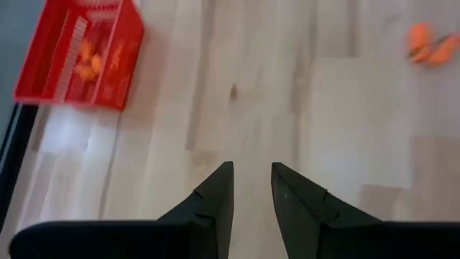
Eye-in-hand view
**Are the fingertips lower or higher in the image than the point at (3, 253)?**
Higher

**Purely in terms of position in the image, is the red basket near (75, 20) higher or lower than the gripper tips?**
Higher

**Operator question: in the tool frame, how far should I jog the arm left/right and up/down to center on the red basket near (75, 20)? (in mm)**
Left: 221 mm / up: 90 mm

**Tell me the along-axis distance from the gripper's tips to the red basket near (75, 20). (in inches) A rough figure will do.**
10 in

